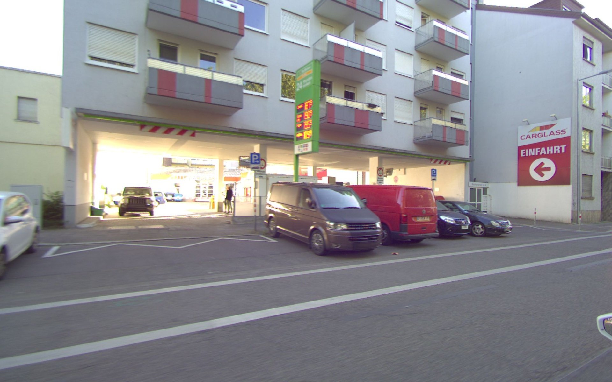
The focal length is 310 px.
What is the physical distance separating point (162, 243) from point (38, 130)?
585 inches

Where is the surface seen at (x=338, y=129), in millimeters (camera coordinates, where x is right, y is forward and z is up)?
(1600, 16731, 3267)

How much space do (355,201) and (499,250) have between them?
431cm

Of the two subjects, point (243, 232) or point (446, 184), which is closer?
point (243, 232)

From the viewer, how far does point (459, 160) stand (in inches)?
890

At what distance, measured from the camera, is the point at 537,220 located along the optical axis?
1918 centimetres

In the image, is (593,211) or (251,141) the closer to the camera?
(251,141)

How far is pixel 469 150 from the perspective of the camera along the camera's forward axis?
978 inches

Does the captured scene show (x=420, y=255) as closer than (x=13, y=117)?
Yes

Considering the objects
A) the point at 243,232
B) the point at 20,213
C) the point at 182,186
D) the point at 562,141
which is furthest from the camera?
the point at 182,186

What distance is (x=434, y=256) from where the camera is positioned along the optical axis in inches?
316

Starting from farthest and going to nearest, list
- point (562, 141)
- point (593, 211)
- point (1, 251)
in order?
point (593, 211) → point (562, 141) → point (1, 251)

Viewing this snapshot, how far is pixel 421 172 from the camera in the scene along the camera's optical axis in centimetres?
2542

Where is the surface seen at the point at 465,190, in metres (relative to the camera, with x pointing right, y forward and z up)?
(11.27, 22.56, 0.21)

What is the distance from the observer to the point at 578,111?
20.2 m

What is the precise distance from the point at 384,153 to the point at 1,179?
21.5 meters

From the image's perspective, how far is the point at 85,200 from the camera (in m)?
14.0

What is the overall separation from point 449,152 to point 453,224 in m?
11.3

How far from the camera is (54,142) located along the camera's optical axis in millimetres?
17985

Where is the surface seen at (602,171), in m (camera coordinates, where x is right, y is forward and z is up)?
(21.82, 23.31, 1.59)

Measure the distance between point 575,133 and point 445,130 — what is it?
857cm

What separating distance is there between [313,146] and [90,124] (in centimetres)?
872

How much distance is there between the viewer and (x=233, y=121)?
13.8 metres
